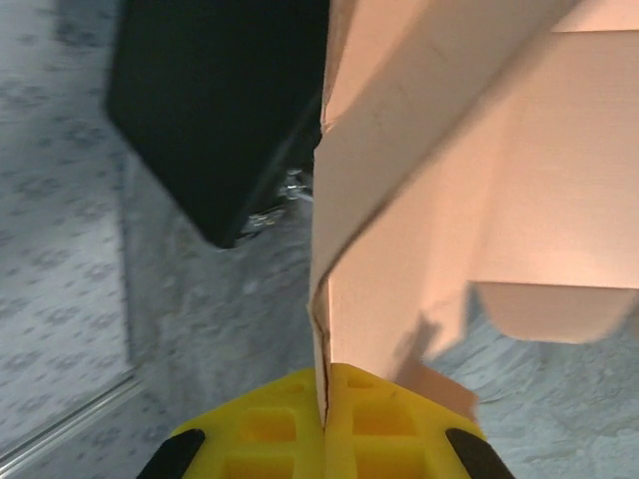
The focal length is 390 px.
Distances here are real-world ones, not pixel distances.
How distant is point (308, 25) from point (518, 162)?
0.145 metres

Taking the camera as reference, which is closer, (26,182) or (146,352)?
(26,182)

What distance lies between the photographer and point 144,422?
0.777m

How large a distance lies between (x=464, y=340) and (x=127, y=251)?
0.532 m

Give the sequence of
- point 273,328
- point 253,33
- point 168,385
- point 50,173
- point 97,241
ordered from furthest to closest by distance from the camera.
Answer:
1. point 168,385
2. point 97,241
3. point 50,173
4. point 273,328
5. point 253,33

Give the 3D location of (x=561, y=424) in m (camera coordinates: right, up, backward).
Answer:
(0.183, -0.140, -0.293)

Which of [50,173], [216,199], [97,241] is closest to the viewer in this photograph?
[216,199]

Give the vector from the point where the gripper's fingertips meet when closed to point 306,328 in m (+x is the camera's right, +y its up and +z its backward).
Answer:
(-0.017, -0.062, -0.335)

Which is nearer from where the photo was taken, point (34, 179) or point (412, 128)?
point (412, 128)

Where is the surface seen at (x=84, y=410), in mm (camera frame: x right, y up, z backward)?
(-460, -332, -750)

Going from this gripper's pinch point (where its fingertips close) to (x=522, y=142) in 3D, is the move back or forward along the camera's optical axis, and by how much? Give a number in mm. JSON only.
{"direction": "forward", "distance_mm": 92}

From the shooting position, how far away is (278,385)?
81 millimetres

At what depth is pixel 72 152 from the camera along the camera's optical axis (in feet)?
1.651

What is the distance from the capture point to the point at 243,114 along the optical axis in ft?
0.943

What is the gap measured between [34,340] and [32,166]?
0.964 ft

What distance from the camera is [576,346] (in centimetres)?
26.7

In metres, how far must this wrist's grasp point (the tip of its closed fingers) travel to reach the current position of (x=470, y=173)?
0.134

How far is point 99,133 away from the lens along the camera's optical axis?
1.697ft

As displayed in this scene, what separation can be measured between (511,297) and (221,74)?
0.833 ft

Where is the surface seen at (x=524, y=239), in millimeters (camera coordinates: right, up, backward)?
(116, 0, -221)

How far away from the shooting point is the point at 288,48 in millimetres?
246

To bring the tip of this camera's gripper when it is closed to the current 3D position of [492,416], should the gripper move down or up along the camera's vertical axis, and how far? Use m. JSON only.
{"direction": "down", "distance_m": 0.114}

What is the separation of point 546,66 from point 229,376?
537mm

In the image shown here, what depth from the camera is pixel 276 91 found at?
0.863 ft

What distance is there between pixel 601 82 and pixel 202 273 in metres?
0.458

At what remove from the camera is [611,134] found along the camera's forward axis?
181 millimetres

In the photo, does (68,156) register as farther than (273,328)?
Yes
